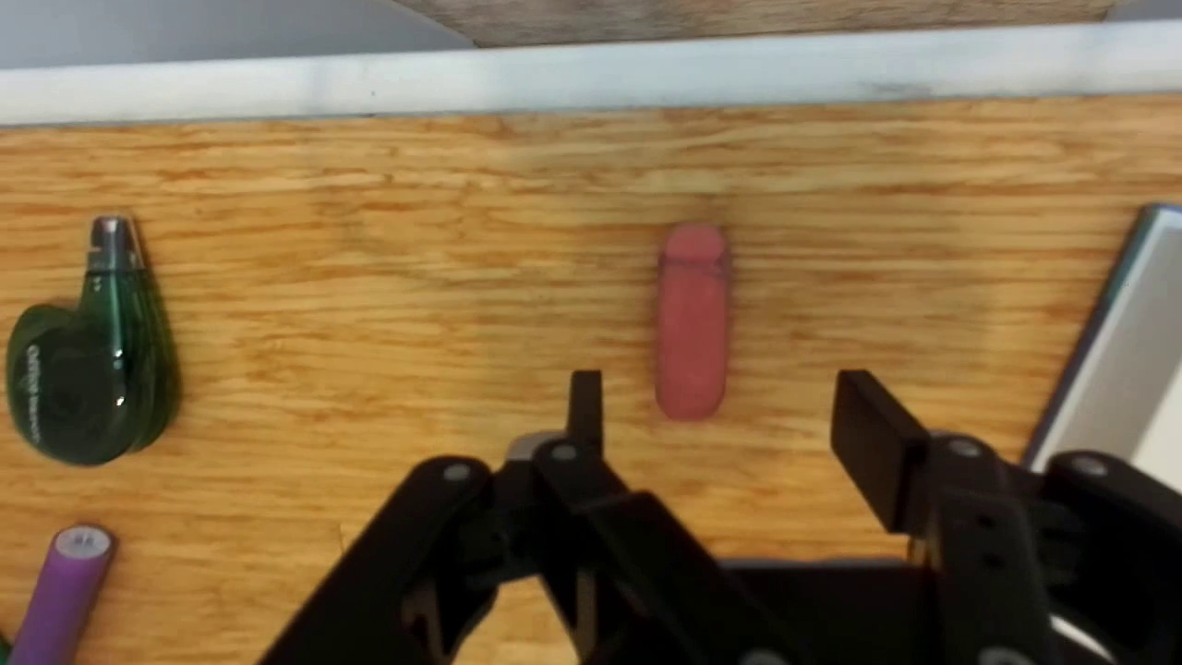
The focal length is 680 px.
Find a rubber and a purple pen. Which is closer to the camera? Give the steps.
Rubber: at (693, 322), depth ≈ 18.7 cm
Purple pen: at (68, 590), depth ≈ 25.3 cm
Compare the depths: 18.7 < 25.3
Closer: rubber
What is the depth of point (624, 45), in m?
0.190
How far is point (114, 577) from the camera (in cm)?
26.4
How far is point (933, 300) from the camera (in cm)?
19.2
